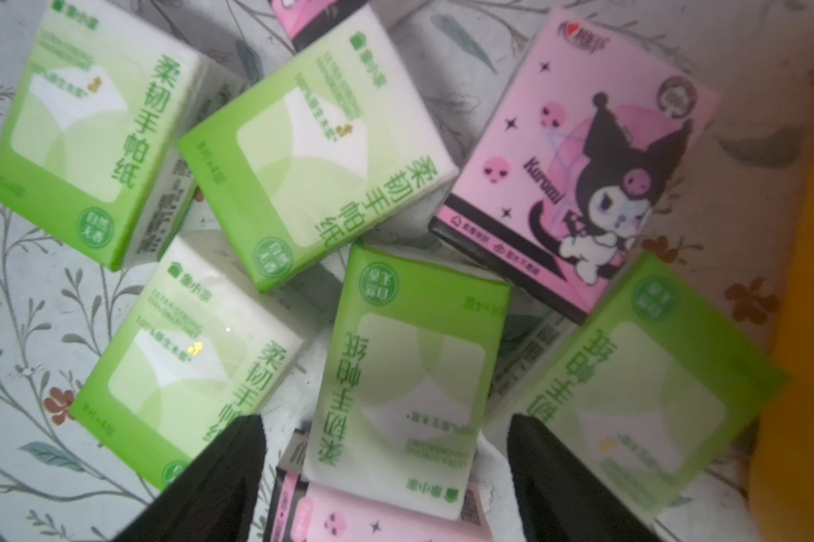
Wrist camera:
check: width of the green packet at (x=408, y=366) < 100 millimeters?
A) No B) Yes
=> B
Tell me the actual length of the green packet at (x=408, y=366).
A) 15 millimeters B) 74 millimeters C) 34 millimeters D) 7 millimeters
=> B
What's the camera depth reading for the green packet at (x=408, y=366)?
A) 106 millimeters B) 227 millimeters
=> A
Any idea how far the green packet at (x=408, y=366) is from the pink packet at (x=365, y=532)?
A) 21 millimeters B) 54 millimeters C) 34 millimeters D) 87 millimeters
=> B
